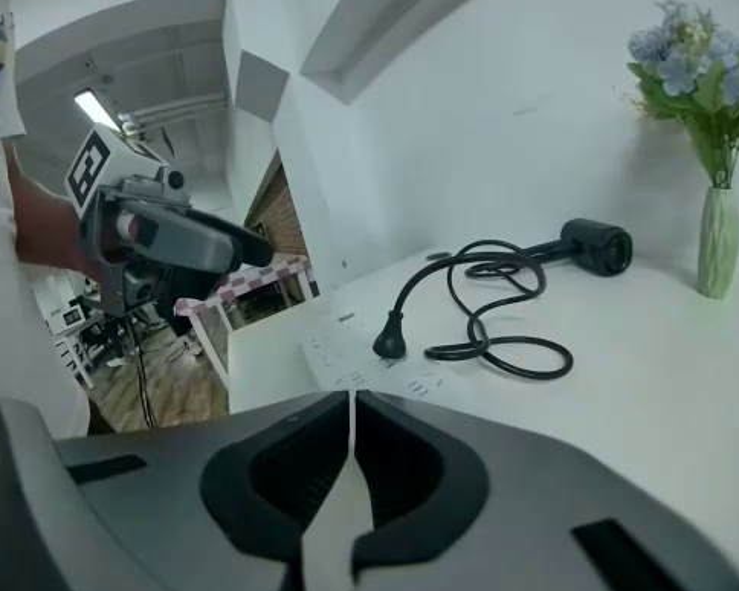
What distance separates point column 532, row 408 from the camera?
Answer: Approximately 14.8 cm
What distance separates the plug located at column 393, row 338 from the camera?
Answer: Approximately 18.5 cm
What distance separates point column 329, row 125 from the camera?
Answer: Approximately 71.7 cm
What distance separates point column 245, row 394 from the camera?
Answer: Approximately 24.2 cm
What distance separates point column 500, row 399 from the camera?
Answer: Approximately 16.4 cm
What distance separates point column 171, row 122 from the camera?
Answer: Approximately 204.1 cm
